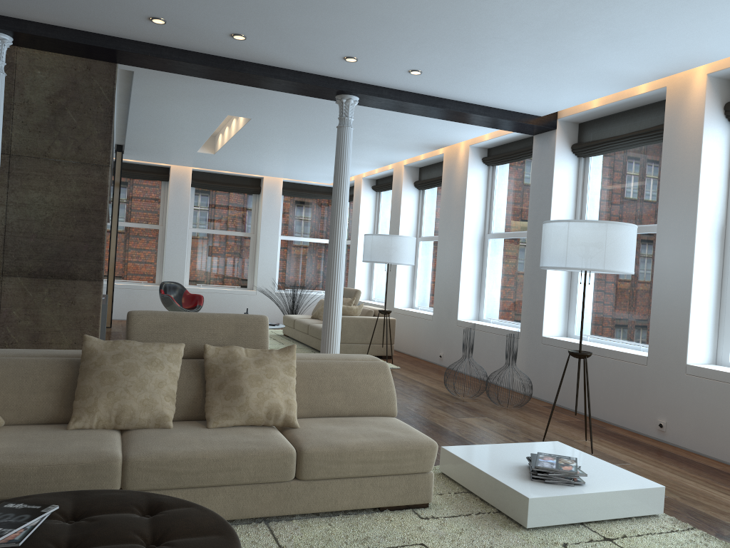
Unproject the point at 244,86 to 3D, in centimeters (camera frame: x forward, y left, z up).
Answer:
(631, 120, 187)

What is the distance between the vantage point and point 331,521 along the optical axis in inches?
121

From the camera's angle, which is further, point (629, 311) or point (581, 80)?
point (629, 311)

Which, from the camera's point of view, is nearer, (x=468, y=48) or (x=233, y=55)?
(x=468, y=48)

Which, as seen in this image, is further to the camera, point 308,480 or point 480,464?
point 480,464

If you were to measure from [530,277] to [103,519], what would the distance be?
5665 millimetres

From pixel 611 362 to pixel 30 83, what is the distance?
5.63m

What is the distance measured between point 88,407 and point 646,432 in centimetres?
447

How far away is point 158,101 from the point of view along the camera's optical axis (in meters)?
7.16

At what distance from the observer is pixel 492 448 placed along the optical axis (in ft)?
13.1

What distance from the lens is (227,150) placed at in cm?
1000

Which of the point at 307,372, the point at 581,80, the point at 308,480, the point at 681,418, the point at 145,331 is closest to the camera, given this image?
the point at 308,480

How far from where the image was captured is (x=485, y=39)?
4.63 metres

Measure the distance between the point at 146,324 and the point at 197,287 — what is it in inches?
367

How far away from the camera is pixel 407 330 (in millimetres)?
9814

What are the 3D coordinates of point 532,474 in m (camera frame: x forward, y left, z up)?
(3.41, -0.91, -1.08)

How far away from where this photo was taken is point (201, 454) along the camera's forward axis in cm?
289

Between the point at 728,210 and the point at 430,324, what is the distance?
460cm

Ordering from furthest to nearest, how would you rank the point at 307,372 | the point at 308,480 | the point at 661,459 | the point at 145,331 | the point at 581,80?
the point at 581,80 → the point at 661,459 → the point at 307,372 → the point at 145,331 → the point at 308,480

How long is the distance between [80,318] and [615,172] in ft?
17.4

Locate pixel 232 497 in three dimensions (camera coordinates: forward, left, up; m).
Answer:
(2.94, 0.61, -1.04)

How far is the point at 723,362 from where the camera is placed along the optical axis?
5.13m

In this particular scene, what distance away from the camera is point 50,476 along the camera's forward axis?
264 centimetres
